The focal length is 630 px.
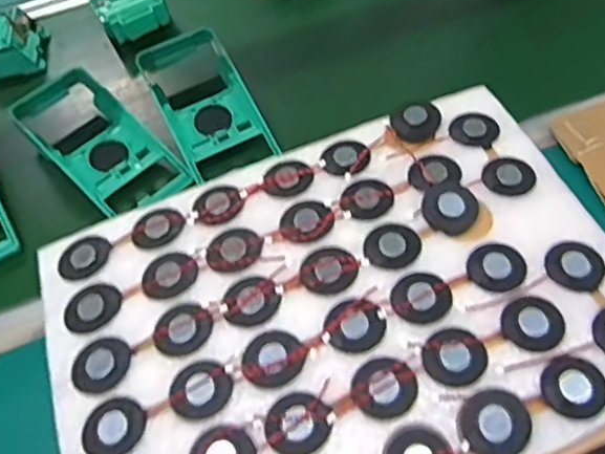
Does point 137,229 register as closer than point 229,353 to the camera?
No

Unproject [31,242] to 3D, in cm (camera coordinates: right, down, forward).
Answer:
(-24.0, 1.4, 59.1)

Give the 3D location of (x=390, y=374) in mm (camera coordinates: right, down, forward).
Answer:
(48, 79, 332)

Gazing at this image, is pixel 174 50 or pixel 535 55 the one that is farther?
pixel 535 55

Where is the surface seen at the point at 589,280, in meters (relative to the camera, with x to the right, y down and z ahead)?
(0.165, 0.031, 0.347)

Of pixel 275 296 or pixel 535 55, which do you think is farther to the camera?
pixel 535 55

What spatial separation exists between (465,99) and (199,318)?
0.788 ft

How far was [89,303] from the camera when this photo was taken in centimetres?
39.4

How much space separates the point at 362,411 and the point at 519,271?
12.2 cm

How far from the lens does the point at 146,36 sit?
2.427 feet

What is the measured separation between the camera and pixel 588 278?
34.7cm

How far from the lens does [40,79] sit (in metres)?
0.745

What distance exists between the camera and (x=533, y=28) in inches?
29.49

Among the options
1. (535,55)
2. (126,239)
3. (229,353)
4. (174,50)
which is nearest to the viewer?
(229,353)

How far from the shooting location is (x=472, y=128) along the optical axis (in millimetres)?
427

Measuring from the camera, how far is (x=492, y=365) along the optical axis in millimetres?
329

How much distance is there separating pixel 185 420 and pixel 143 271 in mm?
103

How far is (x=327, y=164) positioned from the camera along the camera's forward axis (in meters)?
0.424

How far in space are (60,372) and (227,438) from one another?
0.109 m

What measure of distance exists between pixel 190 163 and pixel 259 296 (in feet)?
0.810

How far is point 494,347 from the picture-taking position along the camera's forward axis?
335 mm

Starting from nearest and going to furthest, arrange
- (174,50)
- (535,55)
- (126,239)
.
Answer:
(126,239) → (174,50) → (535,55)
